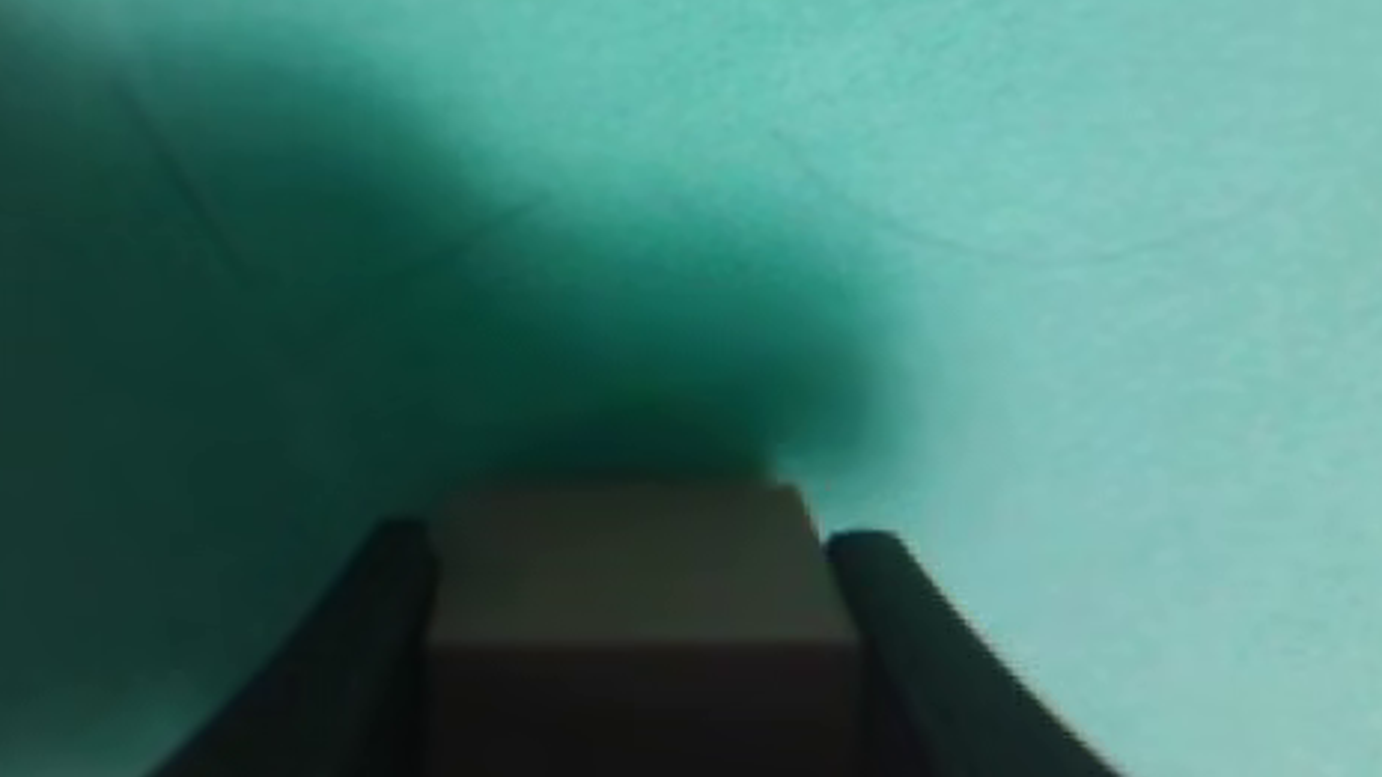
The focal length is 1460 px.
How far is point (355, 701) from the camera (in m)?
0.089
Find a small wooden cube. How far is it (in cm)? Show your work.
Location: (644, 647)
Opposite edges: (430, 726), (856, 726)
Apparent size = 856 - 430 = 426 px
True size ~ 3.0 cm
Depth = focal length * true size / apparent size = 1460 * 3.0 / 426 = 10.3 cm
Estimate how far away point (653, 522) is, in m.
0.125
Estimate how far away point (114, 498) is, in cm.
13.1
